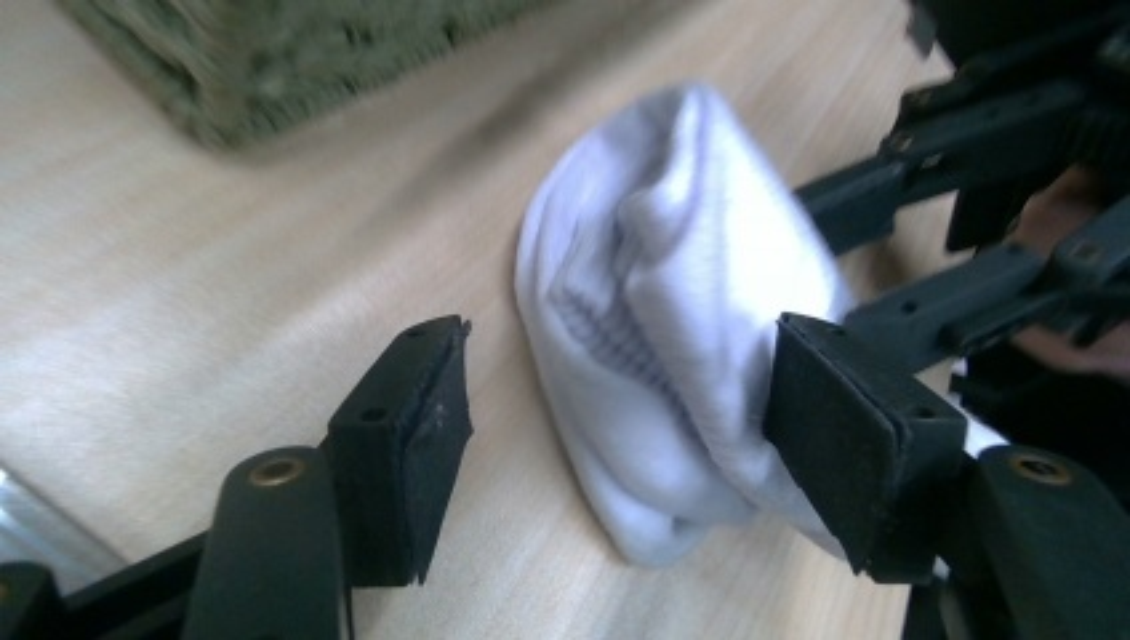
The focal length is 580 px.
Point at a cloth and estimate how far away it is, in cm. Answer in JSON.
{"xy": [680, 305], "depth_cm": 9.5}
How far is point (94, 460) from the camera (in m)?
0.08
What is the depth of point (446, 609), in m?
0.10
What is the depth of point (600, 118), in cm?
15.9
